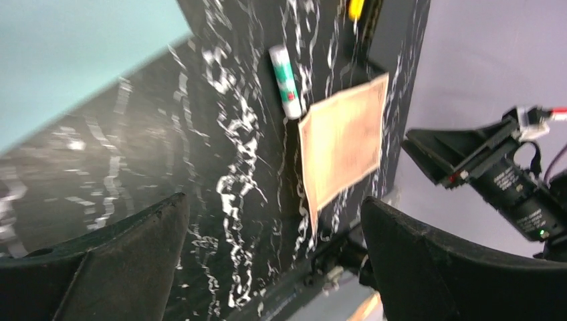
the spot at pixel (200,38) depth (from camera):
0.254 m
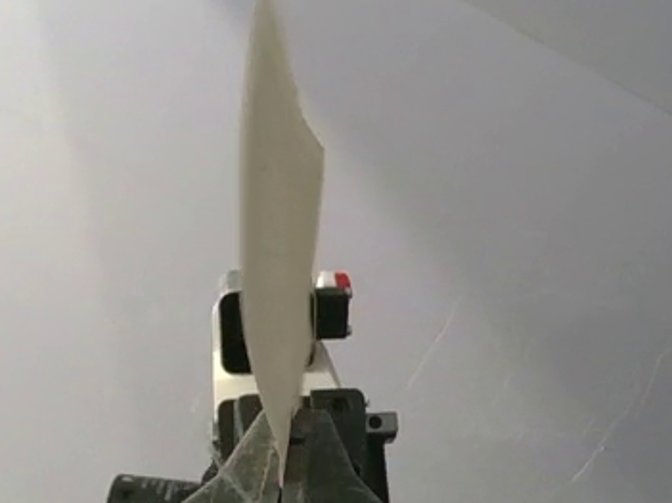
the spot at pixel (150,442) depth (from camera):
0.753 m
